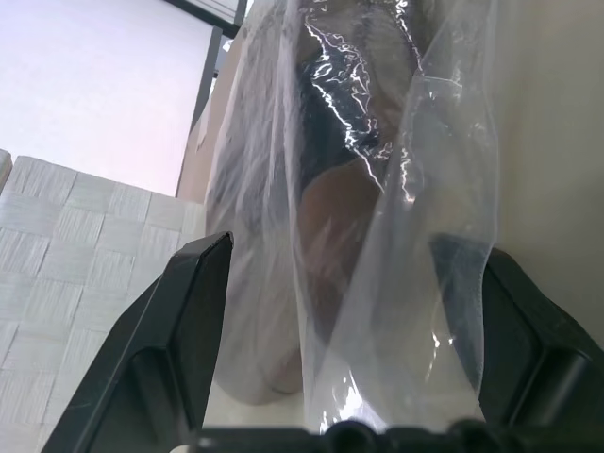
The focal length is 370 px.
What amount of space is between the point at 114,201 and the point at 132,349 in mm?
322

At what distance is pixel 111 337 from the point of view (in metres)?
0.063

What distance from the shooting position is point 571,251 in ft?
0.259

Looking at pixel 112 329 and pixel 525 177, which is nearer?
pixel 112 329

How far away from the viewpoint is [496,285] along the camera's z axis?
0.255 feet

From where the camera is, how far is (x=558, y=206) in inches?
3.31

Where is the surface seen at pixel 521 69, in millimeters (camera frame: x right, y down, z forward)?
(60, -43, 100)

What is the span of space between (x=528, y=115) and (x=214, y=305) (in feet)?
0.305

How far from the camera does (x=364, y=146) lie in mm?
104

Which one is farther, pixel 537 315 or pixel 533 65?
pixel 533 65

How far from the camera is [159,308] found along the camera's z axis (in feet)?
0.218

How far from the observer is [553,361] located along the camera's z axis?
0.064 meters

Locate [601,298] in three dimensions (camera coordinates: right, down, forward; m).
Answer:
(0.059, 0.014, 0.072)

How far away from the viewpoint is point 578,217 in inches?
3.14

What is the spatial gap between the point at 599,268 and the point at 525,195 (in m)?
0.024
